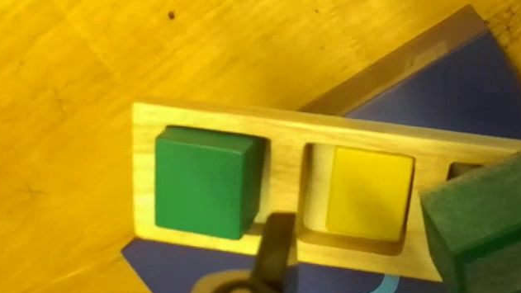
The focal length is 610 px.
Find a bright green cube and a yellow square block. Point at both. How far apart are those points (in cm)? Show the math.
Bright green cube: at (198, 184), depth ≈ 20.6 cm
Yellow square block: at (371, 193), depth ≈ 21.4 cm
Difference in the image plane ≈ 5.9 cm
Depth difference = 21.4 − 20.6 = 0.8 cm
Straight-line distance = √(difference in the image plane² + depth difference²) = √(5.9² + 0.8²) = 6.0 cm
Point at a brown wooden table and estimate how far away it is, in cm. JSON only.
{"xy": [64, 44], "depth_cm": 35.2}
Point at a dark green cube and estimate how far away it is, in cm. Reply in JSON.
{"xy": [499, 225], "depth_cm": 17.8}
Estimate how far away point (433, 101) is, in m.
0.212
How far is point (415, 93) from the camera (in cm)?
21.2
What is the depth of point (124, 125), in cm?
36.3
